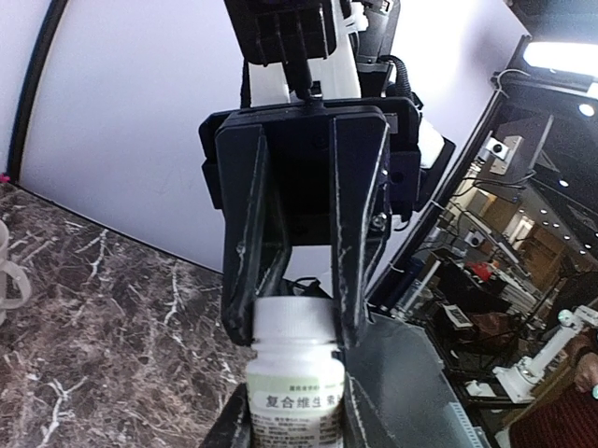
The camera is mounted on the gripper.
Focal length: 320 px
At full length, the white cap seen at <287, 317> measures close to twenty-one millimetres.
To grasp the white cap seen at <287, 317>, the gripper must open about twelve millimetres.
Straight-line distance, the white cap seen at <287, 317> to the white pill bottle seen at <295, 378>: sixteen millimetres.
